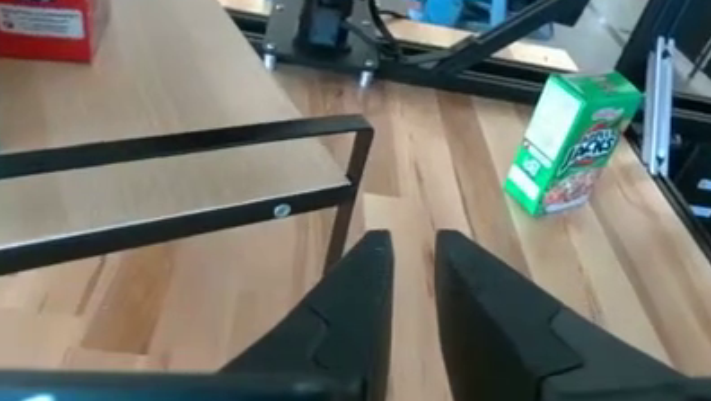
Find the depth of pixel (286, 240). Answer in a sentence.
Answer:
The scene depth at pixel (286, 240) is 42.9 cm.
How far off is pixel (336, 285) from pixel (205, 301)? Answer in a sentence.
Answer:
As the crow flies, pixel (205, 301) to pixel (336, 285) is 31.2 cm.
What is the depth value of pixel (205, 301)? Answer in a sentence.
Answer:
From where the picture was taken, pixel (205, 301) is about 37.5 cm away.
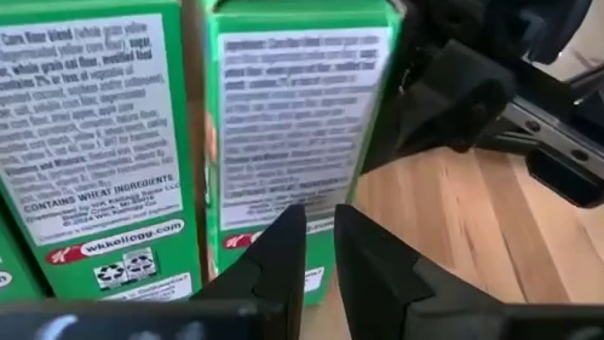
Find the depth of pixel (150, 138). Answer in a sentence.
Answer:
The scene depth at pixel (150, 138) is 8.6 cm.
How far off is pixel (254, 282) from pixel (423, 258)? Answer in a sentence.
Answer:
As the crow flies, pixel (423, 258) to pixel (254, 282) is 3.2 cm.
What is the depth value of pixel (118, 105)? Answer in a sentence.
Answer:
From where the picture was taken, pixel (118, 105) is about 7.7 cm away.
